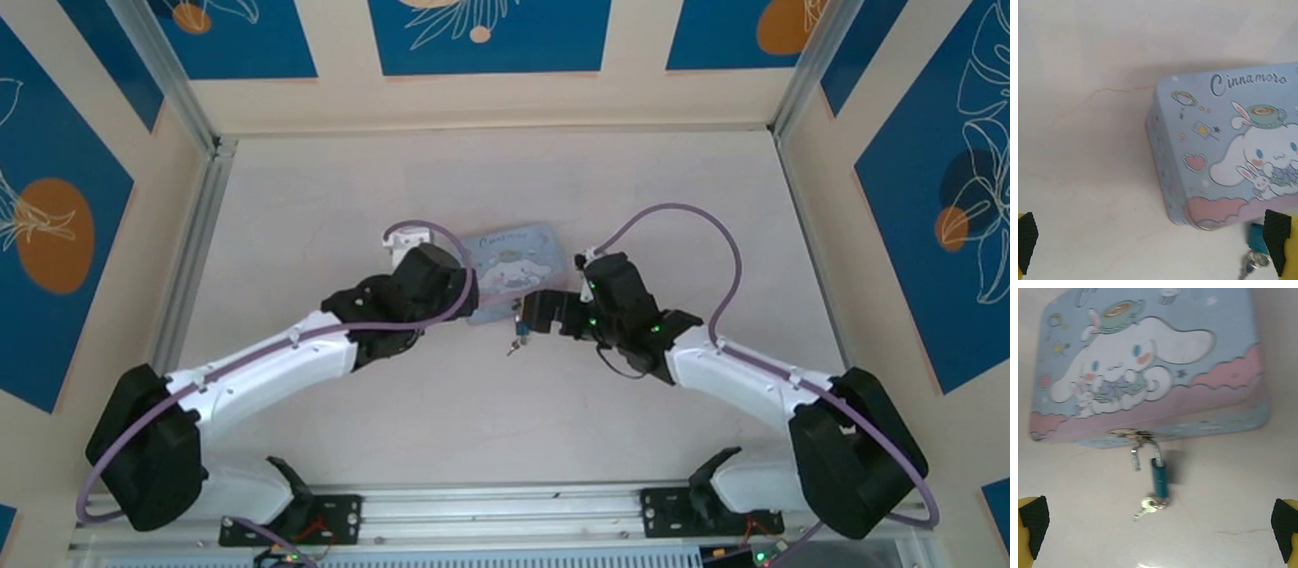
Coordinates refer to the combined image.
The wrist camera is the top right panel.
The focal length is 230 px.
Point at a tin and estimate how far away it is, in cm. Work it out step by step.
Pixel: (1238, 146)
Endpoints: (1234, 70), (1250, 220)
Size in the image = sqrt((1250 - 1234)**2 + (220 - 70)**2) = 151 px
True size ~ 13.2 cm
Depth = focal length * true size / size in the image = 230 * 13.2 / 151 = 20.1 cm
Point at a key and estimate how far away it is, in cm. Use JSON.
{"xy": [1248, 268], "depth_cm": 22.6}
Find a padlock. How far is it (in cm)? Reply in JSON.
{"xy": [1257, 238], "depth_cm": 22.8}
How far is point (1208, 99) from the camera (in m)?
0.20
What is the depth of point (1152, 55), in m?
0.30
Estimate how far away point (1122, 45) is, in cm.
29.7
